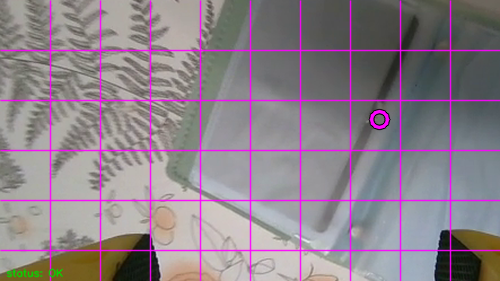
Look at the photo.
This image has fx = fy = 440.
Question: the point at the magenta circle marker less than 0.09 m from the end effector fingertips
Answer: Yes.

